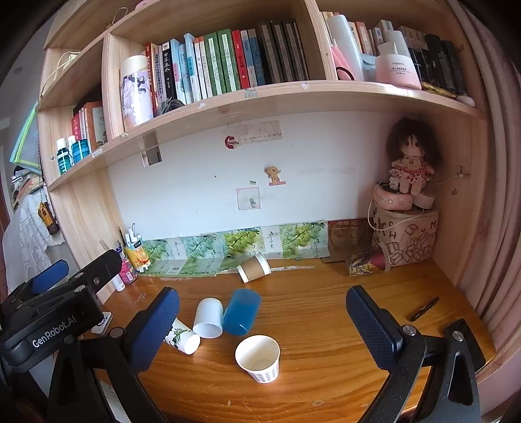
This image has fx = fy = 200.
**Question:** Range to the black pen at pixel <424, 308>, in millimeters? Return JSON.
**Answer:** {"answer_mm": 328}

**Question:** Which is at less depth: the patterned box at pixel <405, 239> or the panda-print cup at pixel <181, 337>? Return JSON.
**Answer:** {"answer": "panda-print cup"}

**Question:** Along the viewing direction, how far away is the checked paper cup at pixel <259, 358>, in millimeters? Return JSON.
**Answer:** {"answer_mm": 320}

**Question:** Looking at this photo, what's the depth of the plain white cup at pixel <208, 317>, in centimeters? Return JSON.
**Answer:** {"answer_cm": 39.2}

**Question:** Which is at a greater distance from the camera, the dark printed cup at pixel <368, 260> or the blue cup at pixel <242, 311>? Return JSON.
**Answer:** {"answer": "dark printed cup"}

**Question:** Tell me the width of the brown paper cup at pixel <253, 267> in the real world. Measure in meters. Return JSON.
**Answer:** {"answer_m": 0.085}

